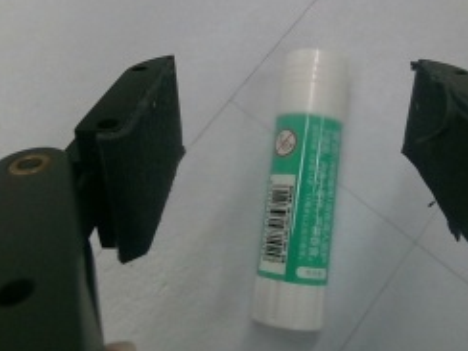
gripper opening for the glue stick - 2.2 centimeters
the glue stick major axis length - 9.4 centimeters
